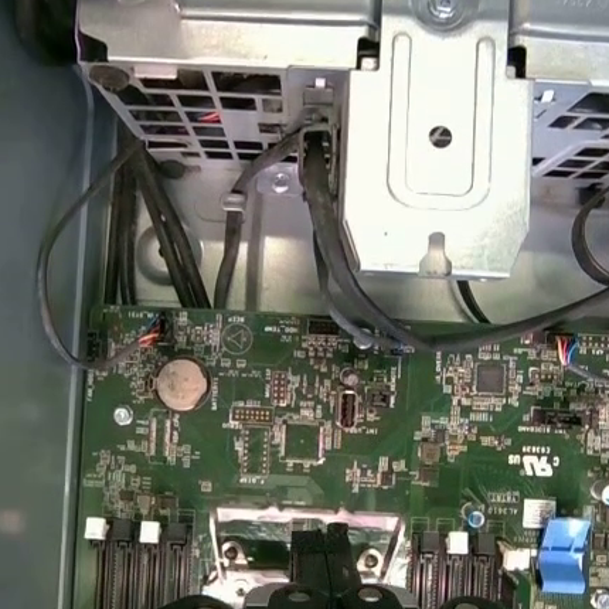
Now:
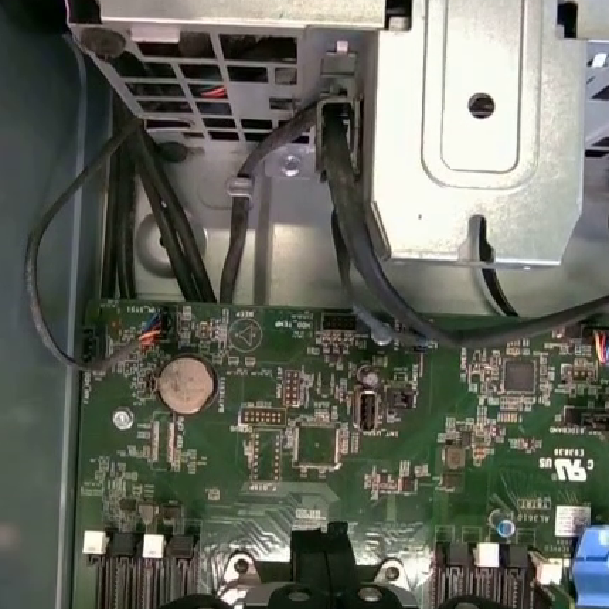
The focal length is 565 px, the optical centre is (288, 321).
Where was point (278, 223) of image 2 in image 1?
[268, 235]
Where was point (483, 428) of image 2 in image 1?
[456, 426]
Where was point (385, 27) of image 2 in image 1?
[357, 67]
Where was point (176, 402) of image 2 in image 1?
[172, 401]
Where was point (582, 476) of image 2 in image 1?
[549, 472]
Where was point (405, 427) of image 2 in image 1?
[384, 425]
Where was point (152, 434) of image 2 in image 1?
[149, 429]
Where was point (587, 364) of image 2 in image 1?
[553, 368]
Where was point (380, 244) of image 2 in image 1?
[351, 258]
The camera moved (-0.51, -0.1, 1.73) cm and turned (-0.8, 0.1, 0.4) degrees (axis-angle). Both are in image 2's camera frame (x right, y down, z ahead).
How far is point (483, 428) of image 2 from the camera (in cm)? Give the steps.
Same point in image 1: (456, 426)
Lens distortion: small
Corrected for the turn = (456, 426) rotated by (0.8, -0.1, -0.4) degrees = (455, 417)
Shift in x = 455 - 483 = -28 px
Pixels from centre = 455 - 288 = 167 px
Depth = (focal length * move right - pixels from centre * move ahead) / shift = (565 * (-0.51) - 167 * 1.73) / (-28) = (-288.15 - 288.91) / (-28) = -577.06 / (-28) = 20.6 cm
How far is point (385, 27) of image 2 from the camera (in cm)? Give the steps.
Same point in image 1: (357, 67)
Lens distortion: small
Corrected for the turn = (357, 67) rotated by (0.8, -0.1, -0.4) degrees = (355, 57)
Shift in x = 355 - 385 = -30 px
Pixels from centre = 355 - 288 = 67 px
Depth = (focal length * move right - pixels from centre * move ahead) / shift = (565 * (-0.51) - 67 * 1.73) / (-30) = (-288.15 - 115.91) / (-30) = -404.06 / (-30) = 13.5 cm
